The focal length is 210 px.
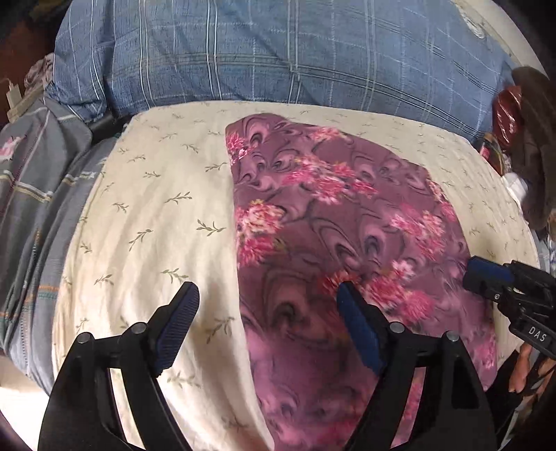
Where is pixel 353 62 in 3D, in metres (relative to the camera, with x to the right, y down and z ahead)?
(0.151, -0.302, 0.278)

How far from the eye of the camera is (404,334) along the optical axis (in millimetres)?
64

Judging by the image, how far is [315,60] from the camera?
282 mm

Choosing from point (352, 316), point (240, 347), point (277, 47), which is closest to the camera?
point (352, 316)

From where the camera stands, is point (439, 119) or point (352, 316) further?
point (439, 119)

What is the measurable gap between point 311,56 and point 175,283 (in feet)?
1.278

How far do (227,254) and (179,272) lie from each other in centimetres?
3.9

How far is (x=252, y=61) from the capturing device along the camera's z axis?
0.928 feet

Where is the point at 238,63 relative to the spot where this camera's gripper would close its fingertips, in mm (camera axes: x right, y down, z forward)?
(-53, -318, 152)

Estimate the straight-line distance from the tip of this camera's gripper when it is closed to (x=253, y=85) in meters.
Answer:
0.347

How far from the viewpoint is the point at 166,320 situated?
75 mm

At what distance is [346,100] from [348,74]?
0.182 feet

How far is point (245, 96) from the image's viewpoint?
1.097 feet

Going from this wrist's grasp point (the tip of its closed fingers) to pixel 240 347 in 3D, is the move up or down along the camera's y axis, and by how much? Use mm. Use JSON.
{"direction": "down", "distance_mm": 40}

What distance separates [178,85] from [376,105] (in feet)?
1.260

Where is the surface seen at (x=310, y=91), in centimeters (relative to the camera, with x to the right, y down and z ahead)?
(7.4, -25.4, 33.2)

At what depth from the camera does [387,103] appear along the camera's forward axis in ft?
1.104

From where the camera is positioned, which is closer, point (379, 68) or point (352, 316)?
point (352, 316)

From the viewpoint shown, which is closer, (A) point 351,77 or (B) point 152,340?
(B) point 152,340

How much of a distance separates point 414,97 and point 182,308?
523 mm

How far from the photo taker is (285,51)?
0.270 metres

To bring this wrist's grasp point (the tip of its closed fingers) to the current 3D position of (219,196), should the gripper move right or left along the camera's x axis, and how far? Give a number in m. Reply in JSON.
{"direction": "left", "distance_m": 0.044}

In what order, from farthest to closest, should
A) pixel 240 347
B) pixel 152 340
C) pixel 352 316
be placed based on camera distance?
1. pixel 240 347
2. pixel 352 316
3. pixel 152 340

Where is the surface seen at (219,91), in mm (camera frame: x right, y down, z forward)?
(-92, -247, 321)

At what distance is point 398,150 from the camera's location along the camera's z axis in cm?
26.3

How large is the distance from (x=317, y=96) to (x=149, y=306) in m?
0.407

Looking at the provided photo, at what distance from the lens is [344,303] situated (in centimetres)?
9.8
